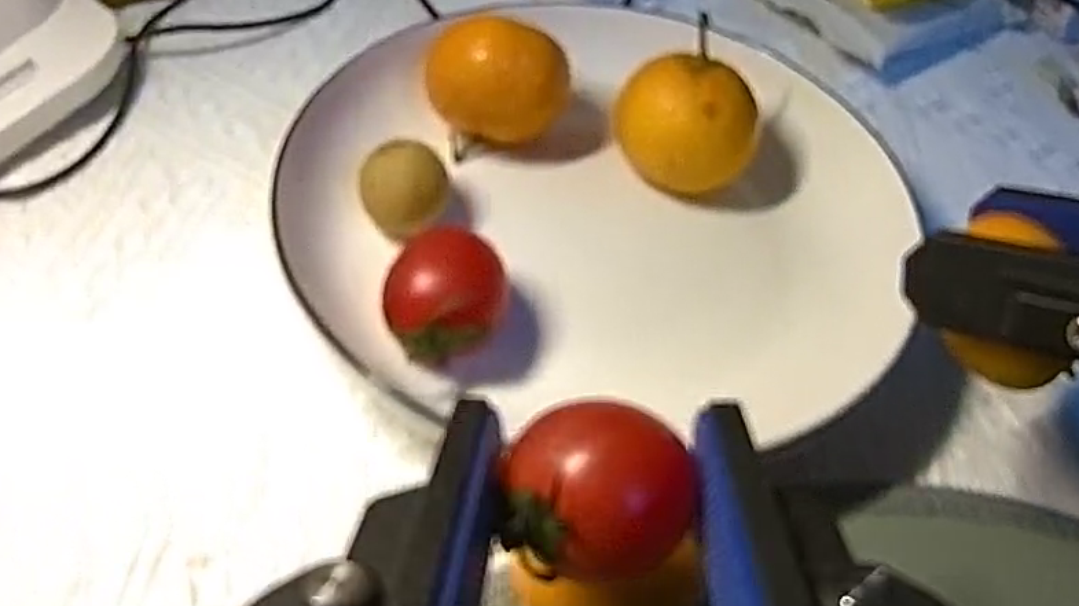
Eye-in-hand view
Input: What's the grasp width for the red tomato at [448, 278]? Use millimetres. Roughly is fine.
Output: 30 mm
Input: How far away from the viewer does the red tomato at [448, 278] sit? Use millimetres. Roughly is fine.
Output: 190 mm
Input: Depth to the white plate at [762, 296], please. Use millimetres. Roughly is fine.
Output: 232 mm
